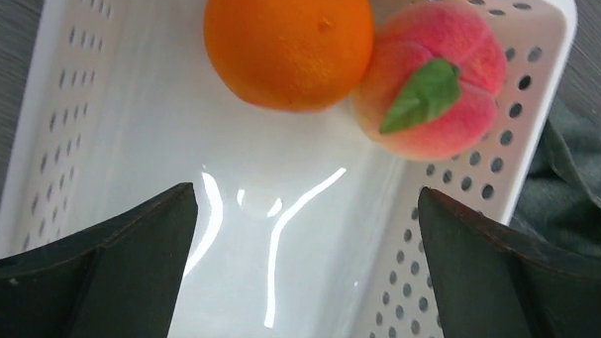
Q1. If the arm picks up the orange located at [288, 19] and sets it down on the peach, is its sideways motion in the image rightward?
A1. Yes.

Q2. Scanning the image from right to left, is the peach passed before the orange located at [288, 19]?
A2. Yes.

